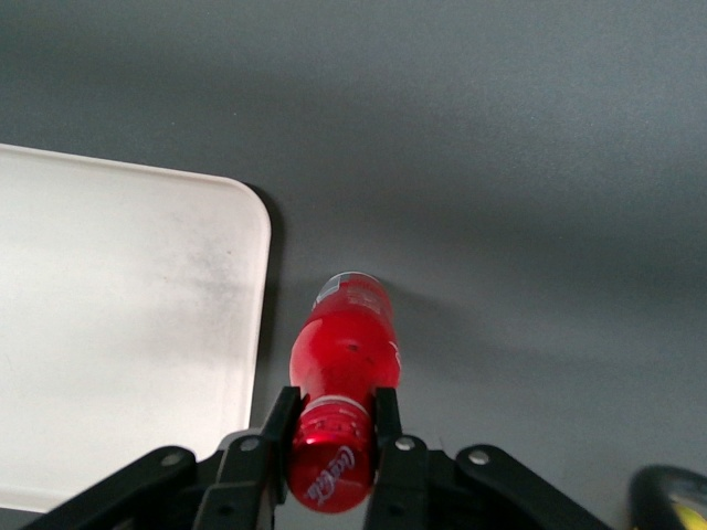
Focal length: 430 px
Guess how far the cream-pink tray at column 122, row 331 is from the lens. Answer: ~305 millimeters.
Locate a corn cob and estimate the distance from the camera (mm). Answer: I can't see the corn cob here.
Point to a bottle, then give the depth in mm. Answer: column 346, row 348, 169 millimeters
